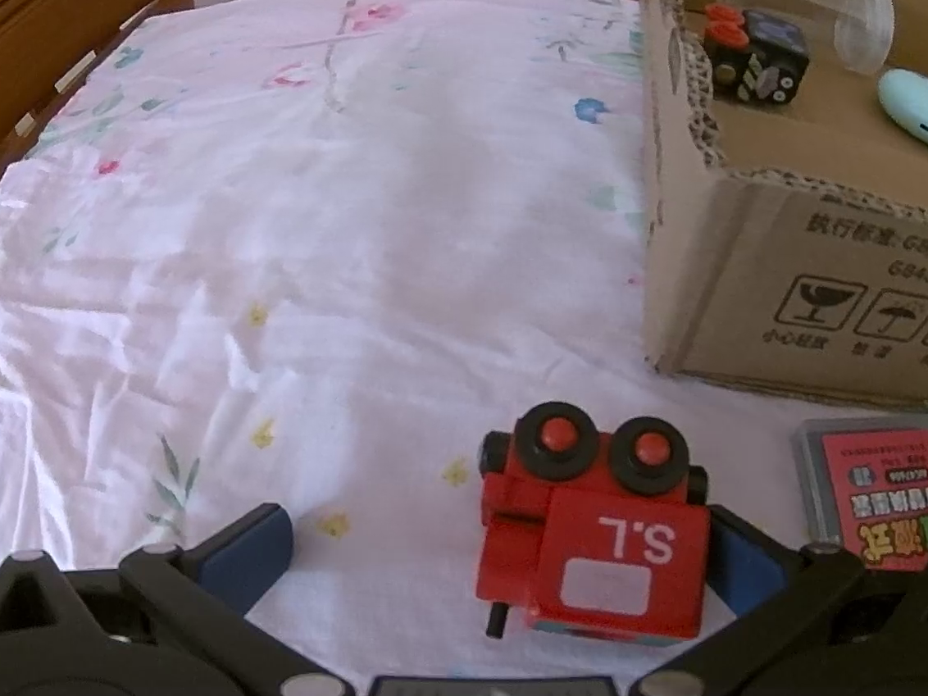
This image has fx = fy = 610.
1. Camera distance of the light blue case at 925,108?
21.6 cm
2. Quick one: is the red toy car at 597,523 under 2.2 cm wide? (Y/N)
N
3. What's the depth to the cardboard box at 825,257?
12.1 cm
